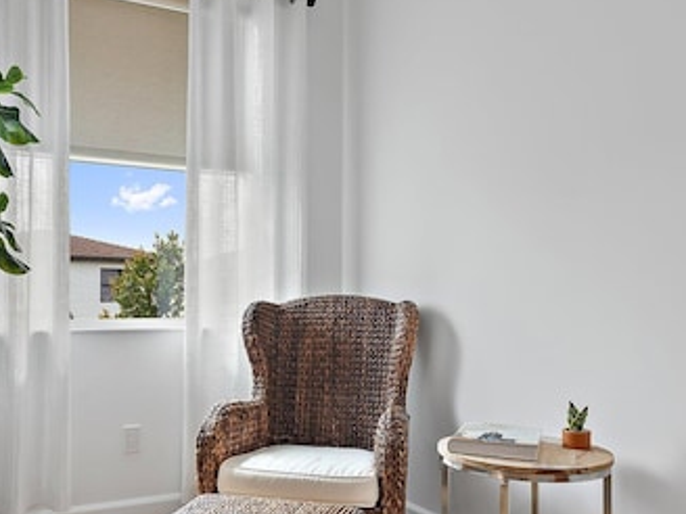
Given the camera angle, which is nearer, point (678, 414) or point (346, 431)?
point (678, 414)

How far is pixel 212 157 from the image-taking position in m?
3.02

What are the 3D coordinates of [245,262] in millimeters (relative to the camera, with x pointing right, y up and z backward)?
(-438, -29, -3062)

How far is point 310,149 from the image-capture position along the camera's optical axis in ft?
11.0

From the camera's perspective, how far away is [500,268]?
2.46 meters

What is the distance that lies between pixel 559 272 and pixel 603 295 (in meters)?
0.18

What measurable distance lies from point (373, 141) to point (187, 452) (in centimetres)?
164

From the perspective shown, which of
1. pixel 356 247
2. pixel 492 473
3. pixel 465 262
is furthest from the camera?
pixel 356 247

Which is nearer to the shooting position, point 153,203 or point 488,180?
point 488,180

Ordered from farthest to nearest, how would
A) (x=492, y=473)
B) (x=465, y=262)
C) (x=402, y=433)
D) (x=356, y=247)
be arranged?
(x=356, y=247)
(x=465, y=262)
(x=402, y=433)
(x=492, y=473)

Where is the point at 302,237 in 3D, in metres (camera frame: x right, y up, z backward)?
(-0.19, 0.09, -3.22)

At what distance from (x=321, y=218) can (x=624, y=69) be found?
1.62 metres

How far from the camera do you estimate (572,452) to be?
184 centimetres

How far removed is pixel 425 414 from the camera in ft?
9.18

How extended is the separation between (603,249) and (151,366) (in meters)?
1.88

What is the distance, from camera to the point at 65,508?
2.65 metres

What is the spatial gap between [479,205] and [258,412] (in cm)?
114

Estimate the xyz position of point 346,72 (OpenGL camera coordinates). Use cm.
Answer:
(1, 90, -347)

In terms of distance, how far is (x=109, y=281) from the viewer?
297cm

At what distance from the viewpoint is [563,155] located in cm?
225

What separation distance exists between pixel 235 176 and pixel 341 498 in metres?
1.56

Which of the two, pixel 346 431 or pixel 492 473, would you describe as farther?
pixel 346 431

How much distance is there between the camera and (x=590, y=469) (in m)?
1.69
